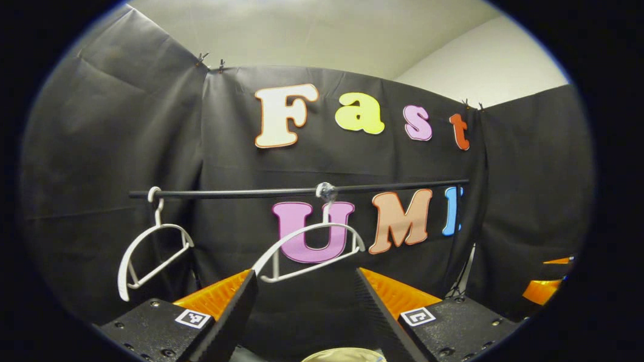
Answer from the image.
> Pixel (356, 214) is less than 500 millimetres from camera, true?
No
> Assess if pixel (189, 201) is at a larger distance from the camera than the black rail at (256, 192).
Yes
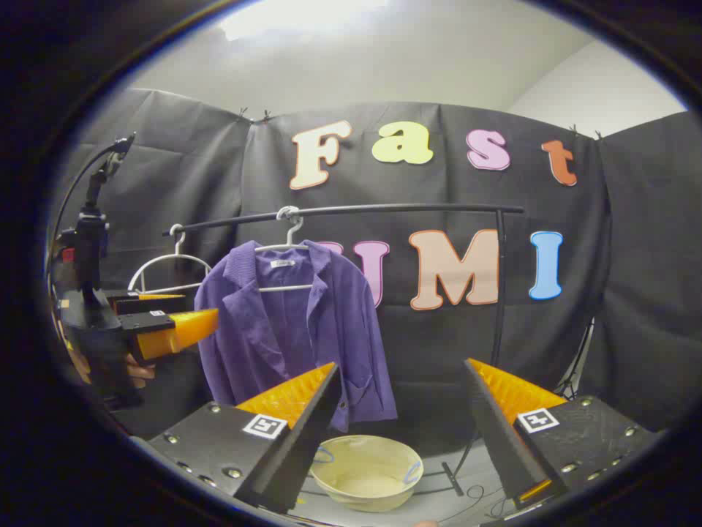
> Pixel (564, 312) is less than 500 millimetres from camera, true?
No
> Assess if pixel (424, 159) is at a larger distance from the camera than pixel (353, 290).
Yes
